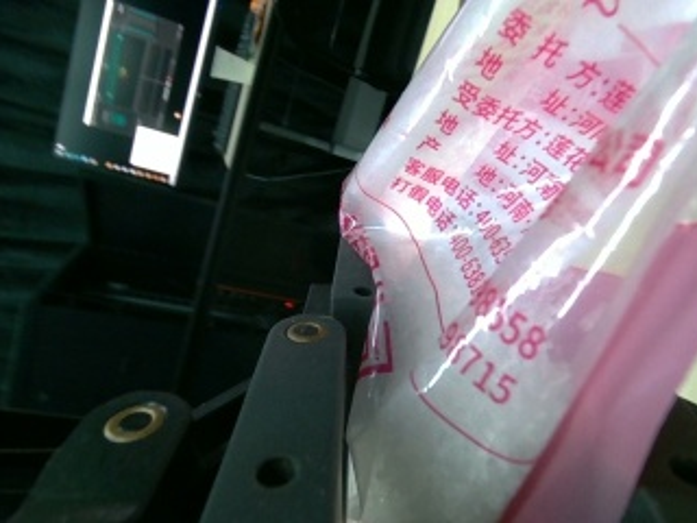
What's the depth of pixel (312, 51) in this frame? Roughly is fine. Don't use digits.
one hundred forty-six centimetres
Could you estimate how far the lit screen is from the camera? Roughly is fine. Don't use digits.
one hundred seventy-five centimetres
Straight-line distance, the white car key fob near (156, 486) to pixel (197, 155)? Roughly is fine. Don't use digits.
not in the image
